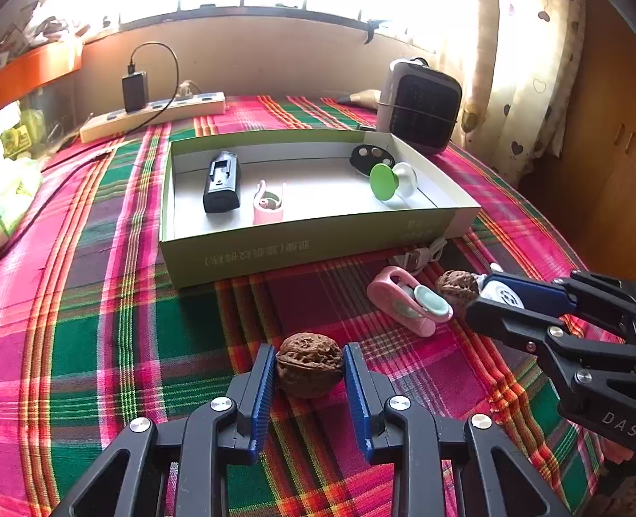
Let me know the depth of the walnut at (310, 364). (Unit: centimeters) Tell me briefly.

Roughly 10.0 centimetres.

Let me know the depth of the green box at (308, 255). (Unit: centimeters) Tell me briefly.

Roughly 16.3 centimetres.

Let me know the depth of point (385, 196). (Unit: centimeters) Tell me briefly.

Roughly 23.1 centimetres.

Let me know the depth of the power strip at (182, 108). (Unit: centimeters) Tell me briefly.

Roughly 34.2 centimetres.

Let me know the depth of the black disc at (370, 157). (Unit: centimeters) Tell me briefly.

Roughly 26.4 centimetres.

Let me know the depth of point (318, 205). (Unit: centimeters) Tell me briefly.

Roughly 21.6 centimetres.

depth from camera for the small heater at (419, 106)
(Unit: centimeters) Tell me briefly.

31.3 centimetres, roughly.

In this image, which is closer: point (379, 498) or point (238, 290)? Answer in a sentence.

That's point (379, 498).

